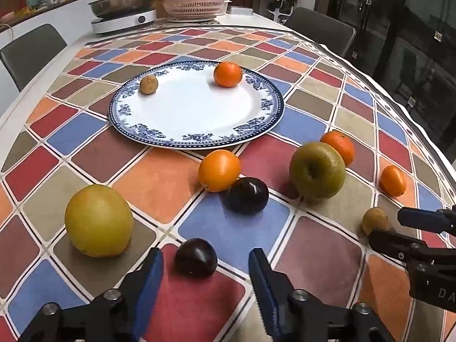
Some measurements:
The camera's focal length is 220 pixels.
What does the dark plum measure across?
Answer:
2.8 cm
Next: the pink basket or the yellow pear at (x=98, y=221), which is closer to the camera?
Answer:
the yellow pear
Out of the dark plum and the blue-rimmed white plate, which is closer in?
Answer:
the dark plum
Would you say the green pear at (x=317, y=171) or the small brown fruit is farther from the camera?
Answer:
the small brown fruit
